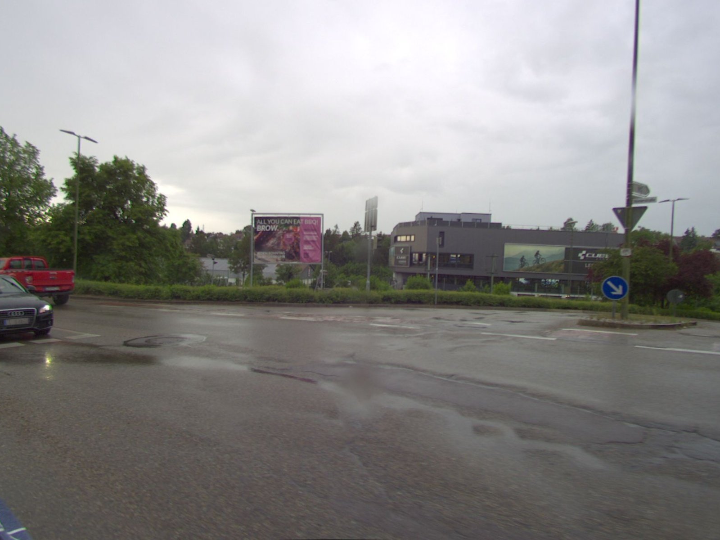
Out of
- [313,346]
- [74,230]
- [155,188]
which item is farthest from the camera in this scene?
[155,188]

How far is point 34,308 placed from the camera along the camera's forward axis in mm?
9228

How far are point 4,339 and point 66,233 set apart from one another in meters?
16.2

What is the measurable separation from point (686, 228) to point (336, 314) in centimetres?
998

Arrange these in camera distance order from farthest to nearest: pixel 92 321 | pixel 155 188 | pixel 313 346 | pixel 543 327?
pixel 155 188
pixel 313 346
pixel 92 321
pixel 543 327

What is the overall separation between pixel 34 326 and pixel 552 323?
1285cm

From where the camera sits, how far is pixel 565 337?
9.73m

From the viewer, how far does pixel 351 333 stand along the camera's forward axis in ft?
33.4

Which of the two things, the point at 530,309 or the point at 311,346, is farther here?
the point at 530,309

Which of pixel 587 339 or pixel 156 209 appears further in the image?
pixel 156 209

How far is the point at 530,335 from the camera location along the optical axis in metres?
9.98

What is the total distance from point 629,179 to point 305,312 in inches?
419

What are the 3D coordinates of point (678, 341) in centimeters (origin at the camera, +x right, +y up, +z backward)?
(625, -136, -918)

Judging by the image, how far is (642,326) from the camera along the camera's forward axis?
1121 centimetres

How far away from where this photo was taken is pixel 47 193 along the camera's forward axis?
27.1 metres

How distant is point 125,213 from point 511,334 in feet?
73.6

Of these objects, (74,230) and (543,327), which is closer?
(543,327)

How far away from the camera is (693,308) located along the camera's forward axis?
34871mm

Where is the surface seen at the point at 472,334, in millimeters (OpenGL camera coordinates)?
(2513, -1398, -10200)

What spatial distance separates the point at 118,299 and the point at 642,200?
2057 cm

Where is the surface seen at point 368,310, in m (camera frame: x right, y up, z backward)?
(0.32, -1.57, -18.04)

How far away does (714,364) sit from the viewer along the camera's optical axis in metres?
6.90

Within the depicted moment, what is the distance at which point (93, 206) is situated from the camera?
24430 mm
